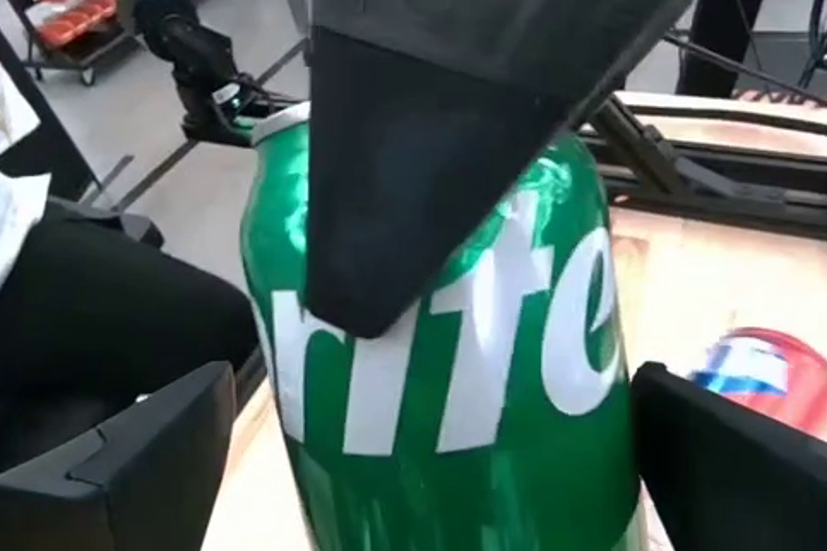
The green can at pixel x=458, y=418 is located 0.03 meters from the end effector's fingertips.
